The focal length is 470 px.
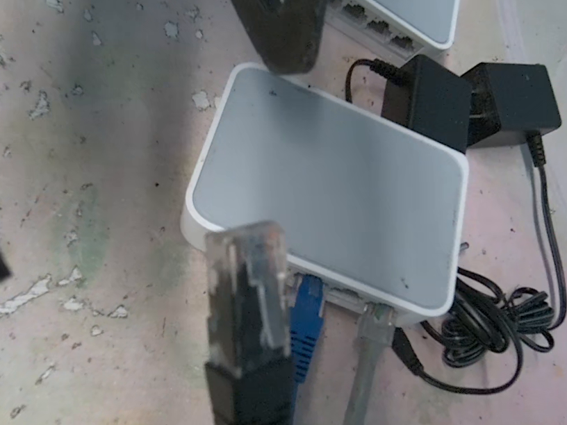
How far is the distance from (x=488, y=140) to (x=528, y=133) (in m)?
0.02

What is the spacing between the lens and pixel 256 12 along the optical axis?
125 mm

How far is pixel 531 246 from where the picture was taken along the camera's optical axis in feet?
0.90

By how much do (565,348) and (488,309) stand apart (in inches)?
3.94

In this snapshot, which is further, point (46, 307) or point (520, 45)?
point (520, 45)

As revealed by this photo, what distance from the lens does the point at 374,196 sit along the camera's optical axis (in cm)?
18.3

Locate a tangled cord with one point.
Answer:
(500, 322)

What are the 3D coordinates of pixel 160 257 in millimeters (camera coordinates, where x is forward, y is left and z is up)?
(175, 47, -17)

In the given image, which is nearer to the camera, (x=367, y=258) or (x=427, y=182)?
(x=367, y=258)

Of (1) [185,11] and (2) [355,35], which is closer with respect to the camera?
(1) [185,11]

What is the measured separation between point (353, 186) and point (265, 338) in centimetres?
11.8

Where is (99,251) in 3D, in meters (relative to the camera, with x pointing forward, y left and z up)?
(0.165, 0.067, -0.014)

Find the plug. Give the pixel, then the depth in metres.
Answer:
(247, 300), 0.070 metres

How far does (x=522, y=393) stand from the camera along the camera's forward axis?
0.24m

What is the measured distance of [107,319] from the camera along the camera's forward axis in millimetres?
160

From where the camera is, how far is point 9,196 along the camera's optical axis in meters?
0.16

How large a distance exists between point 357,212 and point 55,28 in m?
0.13

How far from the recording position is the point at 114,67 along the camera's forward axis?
186 mm

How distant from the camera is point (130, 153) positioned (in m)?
0.18
